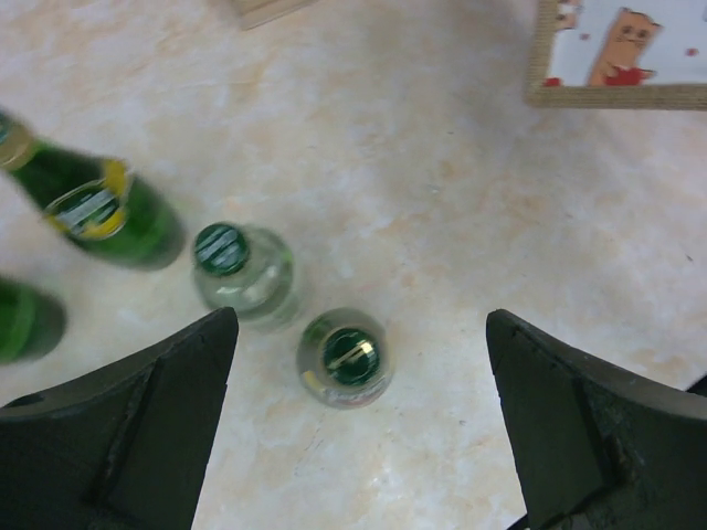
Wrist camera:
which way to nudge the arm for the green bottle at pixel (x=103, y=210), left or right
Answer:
left
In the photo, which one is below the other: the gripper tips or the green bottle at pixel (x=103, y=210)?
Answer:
the gripper tips
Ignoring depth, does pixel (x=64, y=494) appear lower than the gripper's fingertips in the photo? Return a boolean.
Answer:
true
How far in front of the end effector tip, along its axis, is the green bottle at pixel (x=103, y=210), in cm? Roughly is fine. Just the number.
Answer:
11
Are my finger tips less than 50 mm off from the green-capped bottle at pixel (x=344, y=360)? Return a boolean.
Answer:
true
